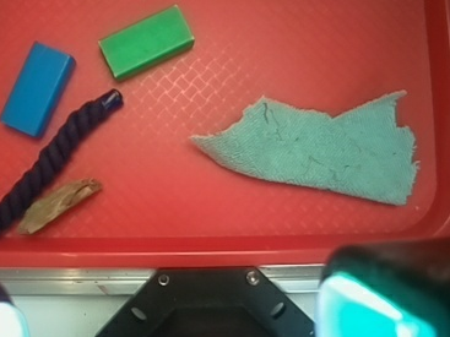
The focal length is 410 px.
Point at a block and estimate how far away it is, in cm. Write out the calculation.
Pixel: (151, 41)
Opposite edges: (107, 62), (187, 24)
Size in pixels = √((187 - 107)² + (62 - 24)²) = 89 px
Actual size ≈ 6.2 cm
Distance = focal length · actual size / size in pixels = 410 · 6.2 / 89 = 28.6 cm
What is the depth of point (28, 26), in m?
0.291
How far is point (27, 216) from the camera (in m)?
0.267
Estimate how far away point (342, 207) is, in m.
0.287
